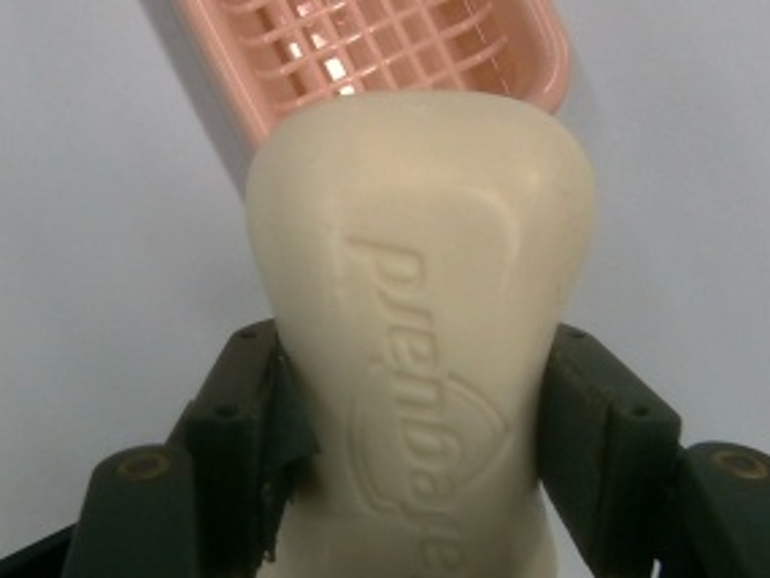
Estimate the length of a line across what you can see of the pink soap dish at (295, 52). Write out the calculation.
True span ≈ 9.9 cm
Opposite edges: (214, 72), (568, 72)
Apparent span = 568 - 214 = 354 px
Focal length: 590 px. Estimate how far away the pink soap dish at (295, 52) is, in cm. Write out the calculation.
Depth = focal length × true span / apparent span = 590 × 9.9 / 354 = 16.5 cm
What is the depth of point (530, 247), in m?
0.08
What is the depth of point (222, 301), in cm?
17.5
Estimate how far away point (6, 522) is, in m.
0.17
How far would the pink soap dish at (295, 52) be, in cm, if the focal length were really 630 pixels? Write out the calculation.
Depth = focal length × true span / apparent span = 630 × 9.9 / 354 = 17.6 cm
